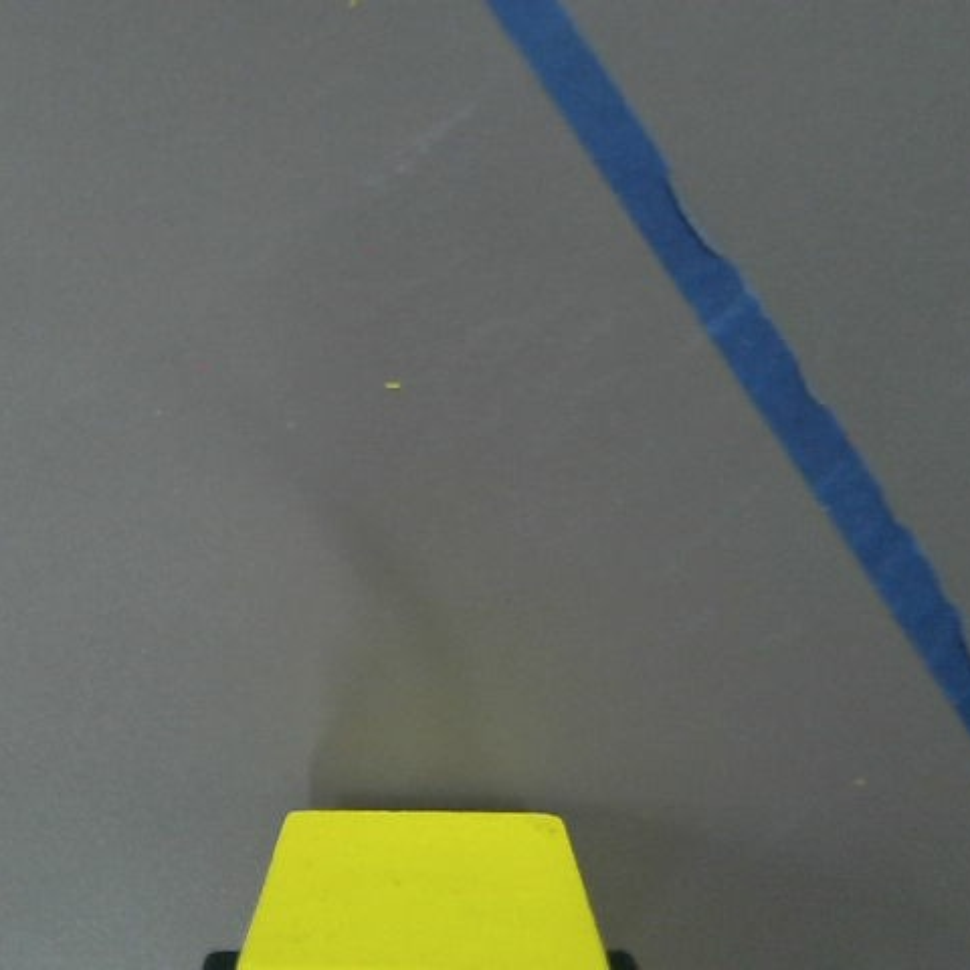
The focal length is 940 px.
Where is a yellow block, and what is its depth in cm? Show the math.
Pixel: (372, 890)
Endpoints: (263, 891), (583, 891)
Span in the image = 583 - 263 = 320 px
Actual span ≈ 5.0 cm
Depth = focal length × actual span / span in the image = 940 × 5.0 / 320 = 14.7 cm
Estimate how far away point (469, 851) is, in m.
0.156
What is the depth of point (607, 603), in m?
0.176
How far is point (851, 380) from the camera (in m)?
0.167
